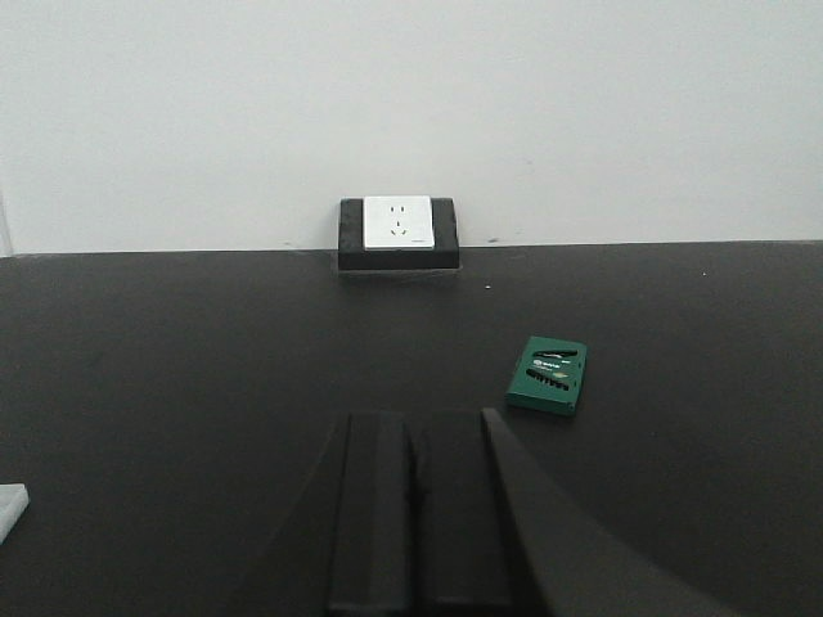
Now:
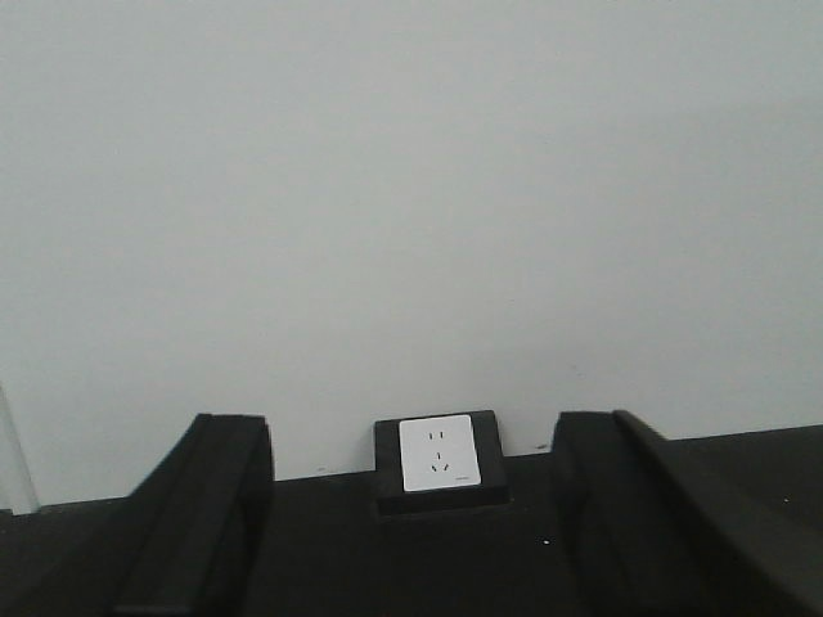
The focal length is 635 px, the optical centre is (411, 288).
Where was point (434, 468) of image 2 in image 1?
[393, 232]
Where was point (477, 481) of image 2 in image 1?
[431, 244]
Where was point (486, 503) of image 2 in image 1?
[438, 266]
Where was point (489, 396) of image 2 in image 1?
[448, 185]
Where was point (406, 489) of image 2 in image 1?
[366, 246]
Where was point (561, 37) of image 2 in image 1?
out of view
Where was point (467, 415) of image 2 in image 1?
[427, 196]
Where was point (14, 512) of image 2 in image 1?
out of view
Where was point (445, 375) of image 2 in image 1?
[410, 159]
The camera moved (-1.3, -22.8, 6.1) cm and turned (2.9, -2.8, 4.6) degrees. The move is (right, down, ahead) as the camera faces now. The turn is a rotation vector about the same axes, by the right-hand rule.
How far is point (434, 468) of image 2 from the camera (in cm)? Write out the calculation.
Match in image 1: (393, 232)
Lens distortion: small
With the camera's turn undone = (393, 232) rotated by (-2.9, 2.8, -4.6) degrees = (421, 265)
Disparity in y = 265 - 468 = -203 px
Pixels from centre = 265 - 288 = -23 px
Depth = (focal length · move down - pixels from centre · move ahead) / disparity = (635 · (-22.8) - (-23) · 6.1) / (-203) = (-14478 - (-140.3)) / (-203) = -14337.7 / (-203) = 70.6 cm
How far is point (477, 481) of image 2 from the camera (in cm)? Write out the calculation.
Match in image 1: (431, 244)
Lens distortion: small
With the camera's turn undone = (431, 244) rotated by (-2.9, 2.8, -4.6) degrees = (460, 273)
Disparity in y = 273 - 481 = -208 px
Pixels from centre = 273 - 288 = -15 px
Depth = (focal length · move down - pixels from centre · move ahead) / disparity = (635 · (-22.8) - (-15) · 6.1) / (-208) = (-14478 - (-91.5)) / (-208) = -14386.5 / (-208) = 69.2 cm
